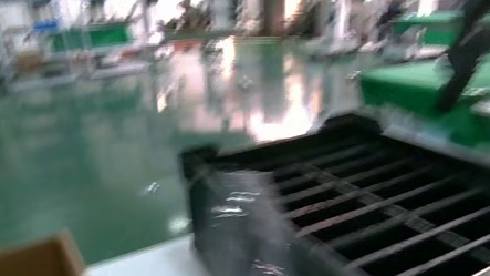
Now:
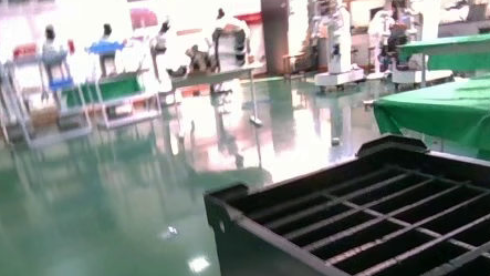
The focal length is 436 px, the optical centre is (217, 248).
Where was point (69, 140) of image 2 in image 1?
[52, 87]
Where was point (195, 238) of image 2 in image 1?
[174, 197]
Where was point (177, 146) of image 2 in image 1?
[163, 103]
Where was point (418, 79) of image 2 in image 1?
[409, 54]
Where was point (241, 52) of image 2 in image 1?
[234, 11]
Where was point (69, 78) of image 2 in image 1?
[53, 21]
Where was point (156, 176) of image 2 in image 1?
[140, 132]
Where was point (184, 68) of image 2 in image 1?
[175, 21]
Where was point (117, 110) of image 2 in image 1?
[104, 60]
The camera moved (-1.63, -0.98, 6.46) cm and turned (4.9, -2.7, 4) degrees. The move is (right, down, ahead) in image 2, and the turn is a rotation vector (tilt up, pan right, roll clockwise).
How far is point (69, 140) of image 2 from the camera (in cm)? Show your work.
In image 1: (52, 87)
Lens distortion: small
Corrected for the turn = (52, 87) rotated by (-4.9, 2.7, -4) degrees = (70, 141)
Shift in x = 70 − 69 = 1 px, too small to triangulate
Depth by eye ≈ 593.7 cm
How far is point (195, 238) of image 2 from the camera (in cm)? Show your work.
In image 1: (174, 197)
Lens distortion: small
Corrected for the turn = (174, 197) rotated by (-4.9, 2.7, -4) degrees = (193, 237)
Shift in x = 193 − 195 = -2 px, too small to triangulate
Depth by eye ≈ 276.3 cm
